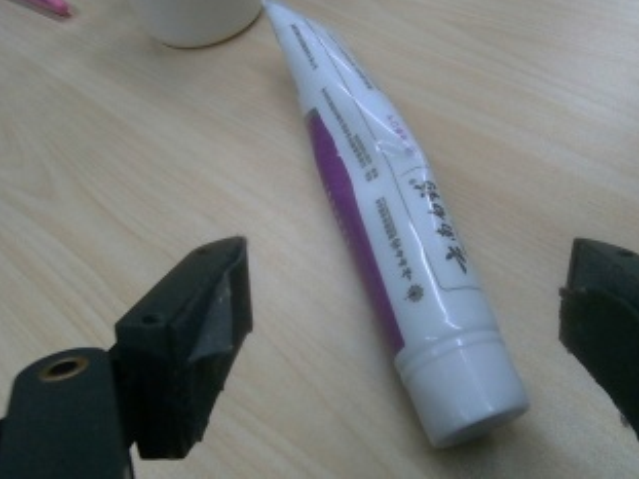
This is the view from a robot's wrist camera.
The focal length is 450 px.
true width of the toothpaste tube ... 34mm
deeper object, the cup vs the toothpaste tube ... the cup
